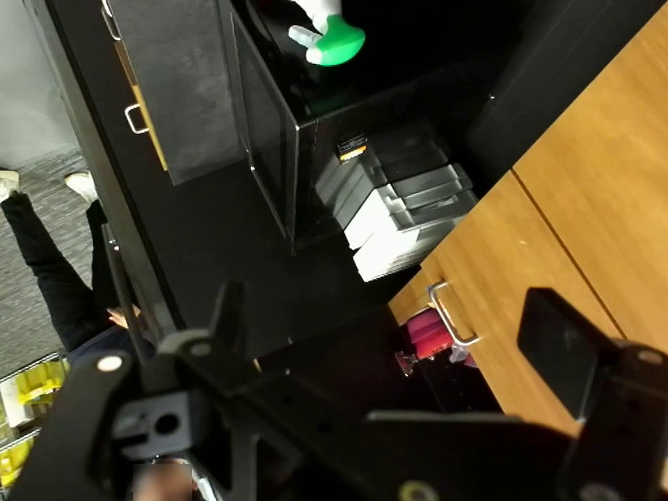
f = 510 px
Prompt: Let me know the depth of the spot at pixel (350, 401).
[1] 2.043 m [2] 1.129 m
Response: 2

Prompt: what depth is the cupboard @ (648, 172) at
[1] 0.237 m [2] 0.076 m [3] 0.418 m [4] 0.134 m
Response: 3

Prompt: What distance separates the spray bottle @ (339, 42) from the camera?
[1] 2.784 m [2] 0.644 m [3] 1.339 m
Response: 2

